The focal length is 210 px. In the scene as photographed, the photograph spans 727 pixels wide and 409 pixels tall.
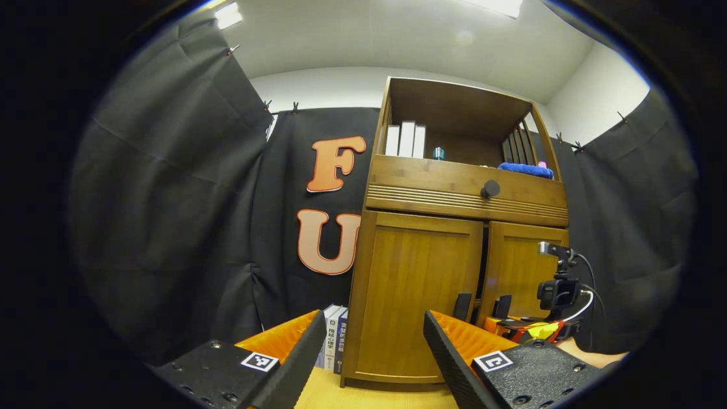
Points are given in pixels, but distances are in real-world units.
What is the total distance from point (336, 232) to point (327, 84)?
176.2cm

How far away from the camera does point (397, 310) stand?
0.412 meters

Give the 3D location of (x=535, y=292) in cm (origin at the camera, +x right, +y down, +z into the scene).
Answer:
(43.4, 25.2, 34.9)

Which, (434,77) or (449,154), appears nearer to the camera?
(449,154)

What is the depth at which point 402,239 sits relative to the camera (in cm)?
44.3

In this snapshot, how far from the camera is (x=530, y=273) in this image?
1.218 feet

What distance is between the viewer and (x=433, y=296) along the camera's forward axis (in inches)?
16.09

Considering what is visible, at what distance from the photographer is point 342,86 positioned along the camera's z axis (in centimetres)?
175.9

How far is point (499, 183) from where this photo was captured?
444 mm

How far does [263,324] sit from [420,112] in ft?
4.499

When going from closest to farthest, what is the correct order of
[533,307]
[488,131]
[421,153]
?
1. [533,307]
2. [421,153]
3. [488,131]

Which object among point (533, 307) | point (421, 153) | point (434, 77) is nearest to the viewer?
point (533, 307)

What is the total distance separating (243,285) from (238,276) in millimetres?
53

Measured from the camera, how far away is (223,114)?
0.698m

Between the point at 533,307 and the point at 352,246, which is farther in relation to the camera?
the point at 352,246

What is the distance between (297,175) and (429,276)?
0.831m

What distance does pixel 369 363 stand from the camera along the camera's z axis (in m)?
0.389

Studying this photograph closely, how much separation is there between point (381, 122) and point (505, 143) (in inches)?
27.91

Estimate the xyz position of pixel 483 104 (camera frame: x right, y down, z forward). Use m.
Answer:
(0.497, -0.490, 0.678)

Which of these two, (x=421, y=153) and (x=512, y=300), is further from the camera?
(x=421, y=153)

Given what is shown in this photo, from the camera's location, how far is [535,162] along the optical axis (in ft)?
1.828

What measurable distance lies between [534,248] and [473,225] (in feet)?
0.641

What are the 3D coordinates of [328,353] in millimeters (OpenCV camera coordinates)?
(-124, 540, 501)
